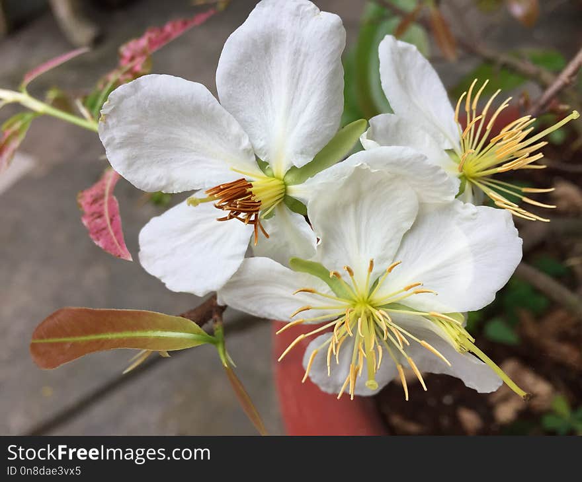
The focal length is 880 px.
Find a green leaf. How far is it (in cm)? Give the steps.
Position in the image: (110, 334)
Endpoints: (32, 339), (211, 337)
Apparent size = sqrt((211 - 32)**2 + (339 - 337)**2) = 179 px
Real size ~ 2.8 cm
Distance from the camera = focal length * real size / apparent size = 880 * 2.8 / 179 = 13.8 cm
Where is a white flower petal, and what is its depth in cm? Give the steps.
Position in the image: (172, 135)
Endpoints: (102, 113), (258, 167)
Apparent size = sqrt((258 - 102)**2 + (167 - 113)**2) = 165 px
Real size ~ 2.5 cm
Distance from the camera = focal length * real size / apparent size = 880 * 2.5 / 165 = 13.3 cm
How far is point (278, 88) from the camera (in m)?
0.134
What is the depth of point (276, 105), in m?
0.136
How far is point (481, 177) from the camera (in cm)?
14.7
